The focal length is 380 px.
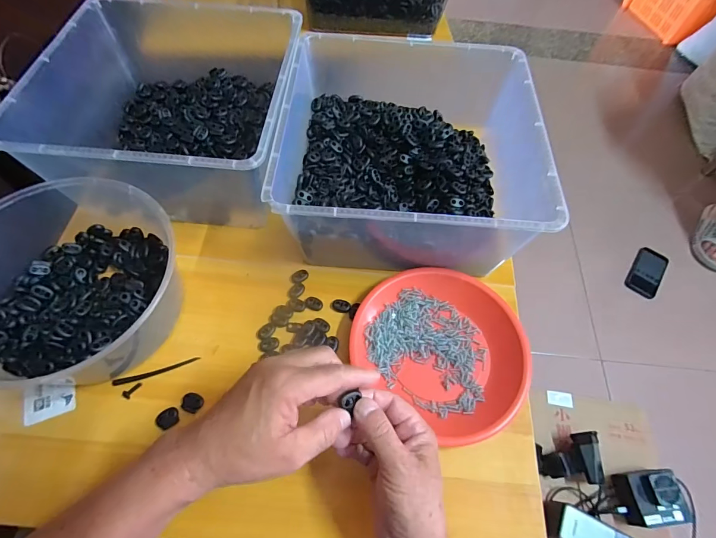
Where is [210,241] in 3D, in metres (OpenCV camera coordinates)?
(-0.198, -0.036, 0.510)

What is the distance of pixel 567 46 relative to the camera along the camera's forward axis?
1.661 metres

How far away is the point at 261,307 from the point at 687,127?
177.8 cm

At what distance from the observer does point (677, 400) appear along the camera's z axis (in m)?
1.398

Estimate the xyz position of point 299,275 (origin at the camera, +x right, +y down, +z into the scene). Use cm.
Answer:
(-7.4, 0.9, 48.3)

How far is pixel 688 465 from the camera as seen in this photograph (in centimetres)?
134.4

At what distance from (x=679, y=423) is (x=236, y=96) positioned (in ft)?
5.888

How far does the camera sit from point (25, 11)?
0.545 metres

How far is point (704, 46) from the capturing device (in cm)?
162.2

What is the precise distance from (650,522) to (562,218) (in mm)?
531

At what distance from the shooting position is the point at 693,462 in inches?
52.29

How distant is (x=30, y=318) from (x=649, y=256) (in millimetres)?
1405

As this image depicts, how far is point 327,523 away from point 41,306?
1.279ft

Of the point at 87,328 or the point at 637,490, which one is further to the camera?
the point at 637,490

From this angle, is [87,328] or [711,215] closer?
[87,328]

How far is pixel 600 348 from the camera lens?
977mm

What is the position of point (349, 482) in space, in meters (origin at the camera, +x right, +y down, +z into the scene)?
(-0.008, 0.221, 0.395)

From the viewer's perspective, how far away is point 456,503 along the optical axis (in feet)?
1.278

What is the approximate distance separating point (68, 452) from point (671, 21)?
2536mm

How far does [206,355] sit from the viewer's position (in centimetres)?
43.1

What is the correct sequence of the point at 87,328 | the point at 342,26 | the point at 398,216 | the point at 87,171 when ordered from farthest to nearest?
1. the point at 342,26
2. the point at 87,171
3. the point at 87,328
4. the point at 398,216

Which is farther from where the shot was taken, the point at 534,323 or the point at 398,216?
the point at 534,323

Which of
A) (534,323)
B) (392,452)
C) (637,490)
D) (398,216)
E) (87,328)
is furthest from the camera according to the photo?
(534,323)
